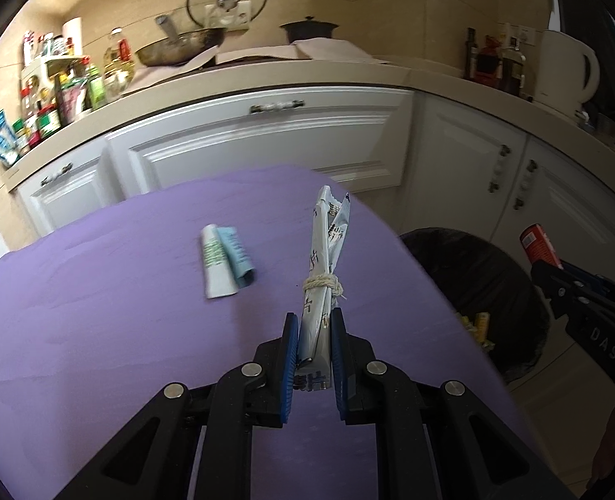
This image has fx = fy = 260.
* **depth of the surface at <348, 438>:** 11.6 cm
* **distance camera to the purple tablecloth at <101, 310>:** 18.6 cm
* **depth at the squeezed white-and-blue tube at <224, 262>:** 22.1 cm
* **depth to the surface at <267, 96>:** 47.5 cm
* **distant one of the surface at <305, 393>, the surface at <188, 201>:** the surface at <188, 201>
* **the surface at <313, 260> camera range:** 13.6 cm
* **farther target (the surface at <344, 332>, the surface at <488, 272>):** the surface at <488, 272>
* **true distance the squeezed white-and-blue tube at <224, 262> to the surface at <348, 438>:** 17.2 cm
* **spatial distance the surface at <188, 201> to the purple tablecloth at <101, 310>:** 18.9 cm
